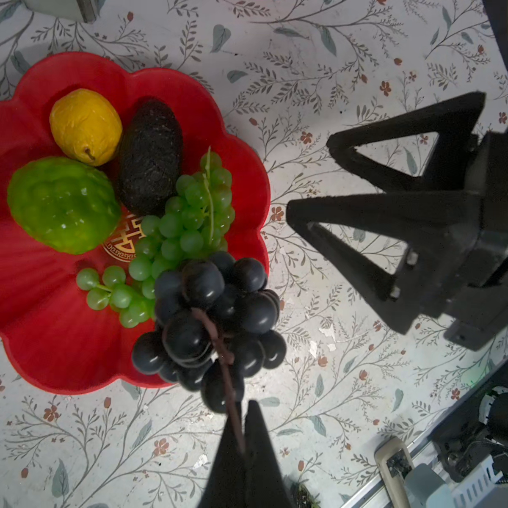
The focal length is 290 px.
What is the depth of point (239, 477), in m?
0.07
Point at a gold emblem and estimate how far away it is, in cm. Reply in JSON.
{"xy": [120, 246], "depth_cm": 27.2}
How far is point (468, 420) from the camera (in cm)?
37.3
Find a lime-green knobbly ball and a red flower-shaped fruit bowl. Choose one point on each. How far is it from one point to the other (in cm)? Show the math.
Lime-green knobbly ball: at (63, 205), depth ≈ 19.9 cm
Red flower-shaped fruit bowl: at (4, 281), depth ≈ 22.4 cm
Difference across the image ≈ 8.1 cm
Depth difference = 22.4 - 19.9 = 2.5 cm
Total distance = sqrt(difference across the image^2 + depth difference^2) = sqrt(8.1^2 + 2.5^2) = 8.5 cm
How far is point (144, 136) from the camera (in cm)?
22.7
